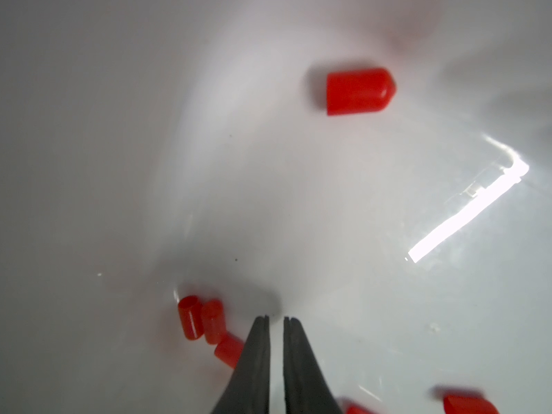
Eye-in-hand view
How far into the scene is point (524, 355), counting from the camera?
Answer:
0.090 m
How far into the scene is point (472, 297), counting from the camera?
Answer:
0.085 m
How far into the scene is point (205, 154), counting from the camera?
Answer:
0.082 m
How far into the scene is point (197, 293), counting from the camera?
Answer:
0.106 m
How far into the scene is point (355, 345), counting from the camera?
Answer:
0.103 m
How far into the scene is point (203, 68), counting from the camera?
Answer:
0.071 m
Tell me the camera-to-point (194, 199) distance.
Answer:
0.091 m
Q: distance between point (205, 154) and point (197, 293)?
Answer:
0.060 m
